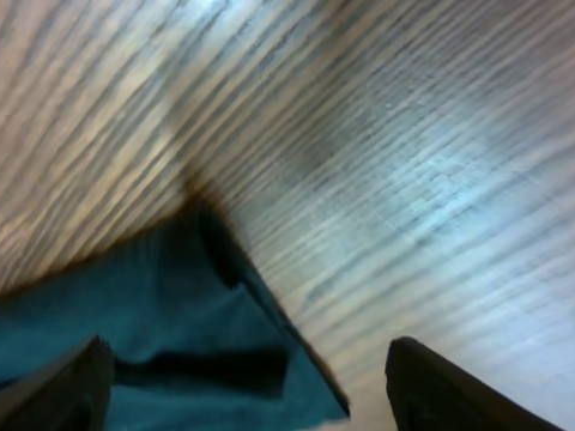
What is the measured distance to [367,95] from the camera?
0.11m

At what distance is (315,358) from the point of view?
0.588 ft

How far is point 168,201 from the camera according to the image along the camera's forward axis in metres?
0.13

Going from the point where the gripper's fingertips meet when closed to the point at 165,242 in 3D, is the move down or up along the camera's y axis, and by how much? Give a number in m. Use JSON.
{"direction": "up", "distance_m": 0.024}

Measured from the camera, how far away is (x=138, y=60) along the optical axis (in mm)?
107

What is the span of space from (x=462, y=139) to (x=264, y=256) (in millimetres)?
76

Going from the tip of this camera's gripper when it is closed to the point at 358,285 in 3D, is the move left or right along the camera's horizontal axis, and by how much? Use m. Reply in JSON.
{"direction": "right", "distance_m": 0.037}

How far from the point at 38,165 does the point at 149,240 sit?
0.05m

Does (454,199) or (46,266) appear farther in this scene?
(46,266)

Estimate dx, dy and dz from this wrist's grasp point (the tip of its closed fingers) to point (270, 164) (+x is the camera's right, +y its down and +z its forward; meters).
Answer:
(0.004, -0.051, 0.031)

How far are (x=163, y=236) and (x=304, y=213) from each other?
53 mm

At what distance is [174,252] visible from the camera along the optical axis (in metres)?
0.14

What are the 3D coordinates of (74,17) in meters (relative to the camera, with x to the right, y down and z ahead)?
(-0.059, -0.055, 0.101)

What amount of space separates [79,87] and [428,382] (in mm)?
120

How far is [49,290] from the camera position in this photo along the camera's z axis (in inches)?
6.29

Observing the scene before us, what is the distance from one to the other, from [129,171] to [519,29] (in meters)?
0.12

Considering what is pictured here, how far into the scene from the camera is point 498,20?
0.10 metres

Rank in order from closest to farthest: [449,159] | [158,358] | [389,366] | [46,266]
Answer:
[389,366]
[449,159]
[46,266]
[158,358]

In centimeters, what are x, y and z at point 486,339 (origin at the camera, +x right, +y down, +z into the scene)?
(8.1, 5.1, 16.7)

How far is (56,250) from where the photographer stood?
0.489 ft

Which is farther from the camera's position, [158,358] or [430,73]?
[158,358]

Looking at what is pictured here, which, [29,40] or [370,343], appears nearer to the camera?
[29,40]

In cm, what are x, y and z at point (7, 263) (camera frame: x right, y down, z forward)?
(-12.0, 2.1, 15.5)

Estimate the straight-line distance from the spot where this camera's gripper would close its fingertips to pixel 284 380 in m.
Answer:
0.10

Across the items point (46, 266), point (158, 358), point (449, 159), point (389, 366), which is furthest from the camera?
point (158, 358)

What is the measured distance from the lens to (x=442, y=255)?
0.470ft

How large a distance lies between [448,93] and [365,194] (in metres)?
0.04
